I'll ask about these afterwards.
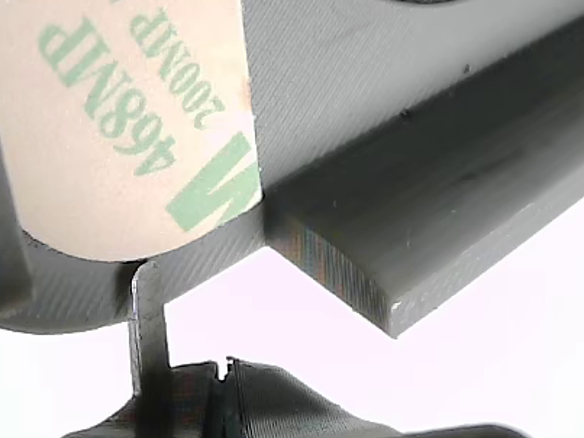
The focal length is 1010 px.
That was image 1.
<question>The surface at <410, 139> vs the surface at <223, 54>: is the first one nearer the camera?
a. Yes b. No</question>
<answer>b</answer>
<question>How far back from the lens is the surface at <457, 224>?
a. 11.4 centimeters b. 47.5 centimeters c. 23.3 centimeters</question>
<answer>a</answer>
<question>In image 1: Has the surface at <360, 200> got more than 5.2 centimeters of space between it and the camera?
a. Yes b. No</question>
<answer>a</answer>
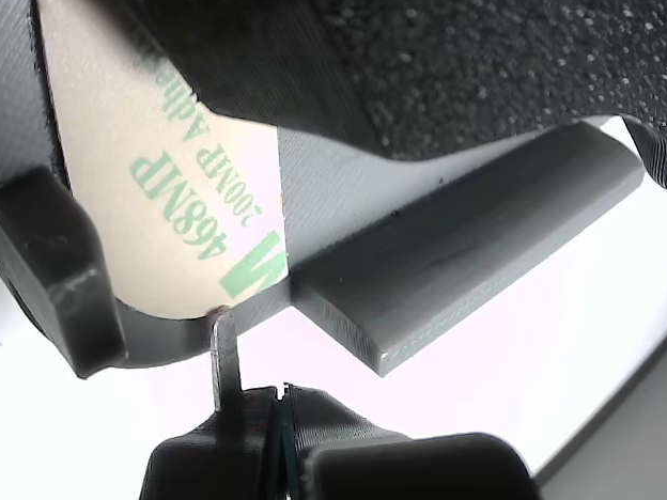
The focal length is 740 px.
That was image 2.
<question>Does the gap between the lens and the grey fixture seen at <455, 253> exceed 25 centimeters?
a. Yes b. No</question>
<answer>b</answer>
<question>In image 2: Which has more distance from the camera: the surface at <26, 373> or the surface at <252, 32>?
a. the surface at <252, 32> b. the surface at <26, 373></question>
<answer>b</answer>
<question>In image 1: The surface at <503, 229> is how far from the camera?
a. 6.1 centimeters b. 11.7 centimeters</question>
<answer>b</answer>
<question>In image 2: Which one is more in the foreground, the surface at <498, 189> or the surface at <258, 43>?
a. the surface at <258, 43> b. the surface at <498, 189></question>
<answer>a</answer>
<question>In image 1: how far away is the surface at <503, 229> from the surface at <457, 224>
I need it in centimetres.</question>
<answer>0.7 centimeters</answer>
